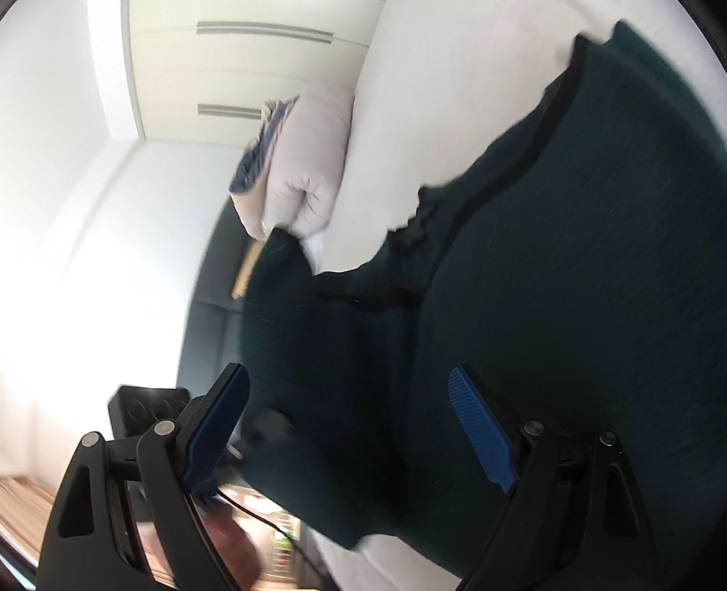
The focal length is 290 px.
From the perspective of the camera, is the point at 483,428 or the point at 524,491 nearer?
the point at 524,491

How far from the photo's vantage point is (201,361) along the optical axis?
169.9cm

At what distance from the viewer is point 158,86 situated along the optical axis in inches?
58.40

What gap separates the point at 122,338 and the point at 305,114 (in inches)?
76.93

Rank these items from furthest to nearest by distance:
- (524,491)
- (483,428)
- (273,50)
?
(273,50) > (483,428) > (524,491)

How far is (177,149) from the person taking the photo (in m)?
2.111

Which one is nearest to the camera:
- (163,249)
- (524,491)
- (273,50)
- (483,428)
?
(524,491)

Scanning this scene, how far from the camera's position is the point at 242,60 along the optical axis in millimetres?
1426

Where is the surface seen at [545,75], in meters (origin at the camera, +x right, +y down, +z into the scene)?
(0.122, -0.144, 0.124)

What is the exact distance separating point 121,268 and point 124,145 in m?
1.405

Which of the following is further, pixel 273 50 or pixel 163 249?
pixel 163 249

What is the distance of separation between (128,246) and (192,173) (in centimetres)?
86.4

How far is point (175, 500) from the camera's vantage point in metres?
0.043

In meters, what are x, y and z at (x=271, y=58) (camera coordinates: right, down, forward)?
(-0.609, -1.596, 1.436)

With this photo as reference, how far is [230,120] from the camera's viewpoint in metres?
1.992

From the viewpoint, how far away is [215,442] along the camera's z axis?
0.076 m

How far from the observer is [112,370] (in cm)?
150.8

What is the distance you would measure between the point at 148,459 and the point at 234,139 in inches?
111.10

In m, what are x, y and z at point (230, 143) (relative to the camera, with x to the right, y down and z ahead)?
(-1.216, -1.393, 2.253)

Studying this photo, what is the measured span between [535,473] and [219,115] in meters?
2.725

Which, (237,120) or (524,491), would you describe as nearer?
(524,491)

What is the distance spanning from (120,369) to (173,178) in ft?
5.385

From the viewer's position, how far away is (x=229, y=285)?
1.754 m
